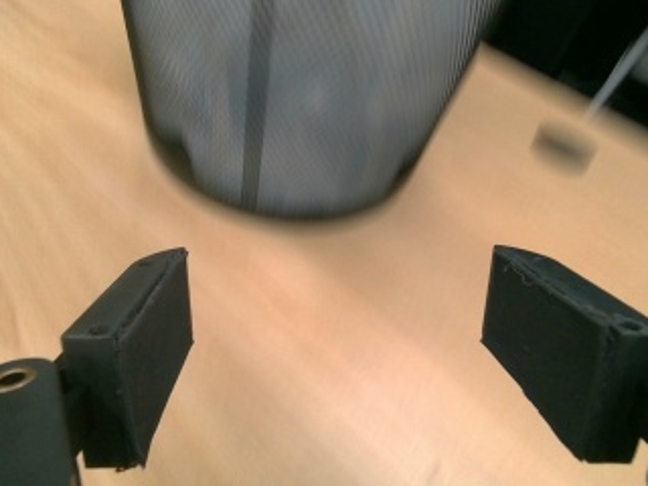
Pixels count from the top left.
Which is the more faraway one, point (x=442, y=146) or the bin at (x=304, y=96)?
point (x=442, y=146)
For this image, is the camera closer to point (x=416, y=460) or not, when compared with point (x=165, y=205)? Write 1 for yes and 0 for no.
1
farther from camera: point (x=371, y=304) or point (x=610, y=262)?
point (x=610, y=262)
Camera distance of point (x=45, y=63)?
Roughly 315 mm from the viewpoint.
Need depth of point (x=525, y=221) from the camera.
Close to 306 mm.
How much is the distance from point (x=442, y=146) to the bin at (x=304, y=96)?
That's roughly 170 mm.
